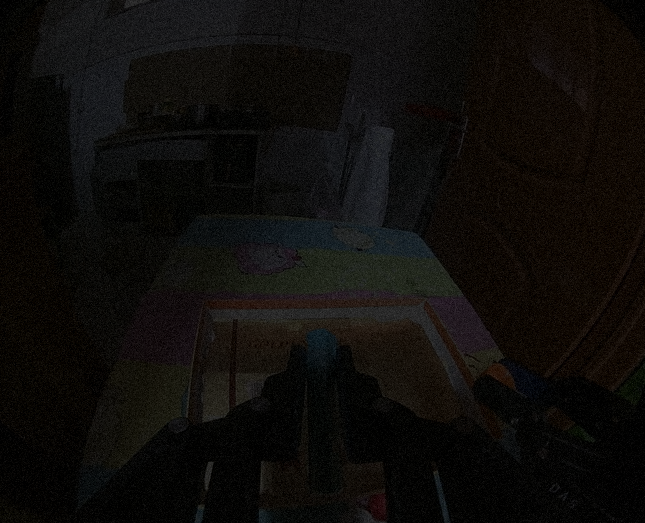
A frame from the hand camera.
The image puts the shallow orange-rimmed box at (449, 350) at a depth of 29.6 cm.
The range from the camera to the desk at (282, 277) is 40.9 cm.
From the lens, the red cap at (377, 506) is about 14.4 cm away.
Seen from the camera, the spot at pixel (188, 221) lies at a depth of 165.7 cm.
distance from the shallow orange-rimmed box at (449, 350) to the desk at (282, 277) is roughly 26.5 cm
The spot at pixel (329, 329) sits 32.5 cm from the camera.
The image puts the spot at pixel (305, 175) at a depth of 203.2 cm.
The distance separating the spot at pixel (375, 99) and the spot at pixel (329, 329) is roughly 203.1 cm.
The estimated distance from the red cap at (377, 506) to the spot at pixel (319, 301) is 23.9 cm.
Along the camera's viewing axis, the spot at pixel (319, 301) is 32.5 cm out.
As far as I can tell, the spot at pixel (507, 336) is 58.2 cm from the camera.
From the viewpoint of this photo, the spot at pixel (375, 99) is 177.4 cm away.
